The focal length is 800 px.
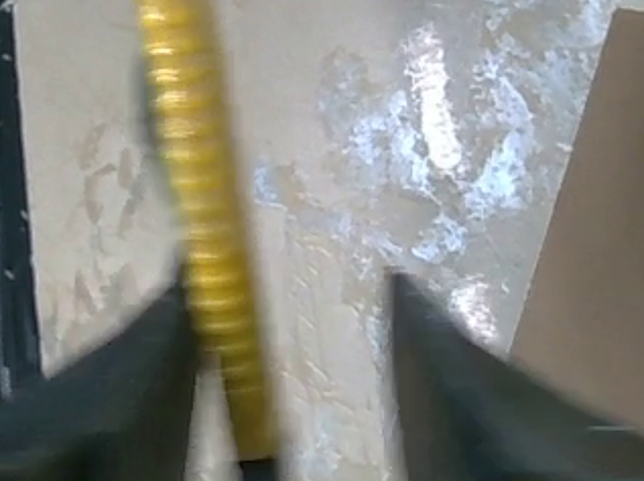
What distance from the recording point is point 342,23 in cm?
32.6

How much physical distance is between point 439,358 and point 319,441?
22.6 cm

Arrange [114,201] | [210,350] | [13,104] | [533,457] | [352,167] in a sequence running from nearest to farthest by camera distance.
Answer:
[533,457], [210,350], [352,167], [114,201], [13,104]

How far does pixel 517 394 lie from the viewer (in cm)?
9.1

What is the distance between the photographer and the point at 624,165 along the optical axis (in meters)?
0.24

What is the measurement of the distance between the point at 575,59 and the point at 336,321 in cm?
13.3

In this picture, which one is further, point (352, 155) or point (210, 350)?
point (352, 155)

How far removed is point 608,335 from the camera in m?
0.24

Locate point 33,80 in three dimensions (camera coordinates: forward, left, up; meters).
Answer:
(0.412, 0.152, 0.084)

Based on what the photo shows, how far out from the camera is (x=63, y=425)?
3.14 inches

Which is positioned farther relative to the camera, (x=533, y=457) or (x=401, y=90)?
(x=401, y=90)

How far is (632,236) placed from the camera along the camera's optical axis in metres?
0.24

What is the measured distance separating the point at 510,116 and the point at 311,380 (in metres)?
0.13

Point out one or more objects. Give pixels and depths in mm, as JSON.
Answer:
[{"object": "yellow cutter", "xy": [169, 82], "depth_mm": 111}]

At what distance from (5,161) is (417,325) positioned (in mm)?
358

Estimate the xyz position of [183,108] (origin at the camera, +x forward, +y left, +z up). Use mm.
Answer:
(112, 20, 19)

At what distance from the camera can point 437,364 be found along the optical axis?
100mm

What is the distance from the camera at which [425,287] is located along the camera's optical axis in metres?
0.30
